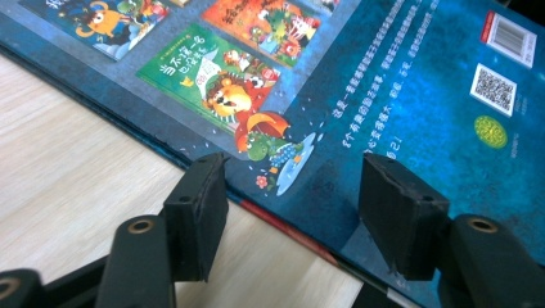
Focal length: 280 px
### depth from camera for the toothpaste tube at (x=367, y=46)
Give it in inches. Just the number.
Toothpaste tube not found.

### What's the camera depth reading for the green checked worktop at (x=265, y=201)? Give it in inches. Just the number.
Green checked worktop not visible.

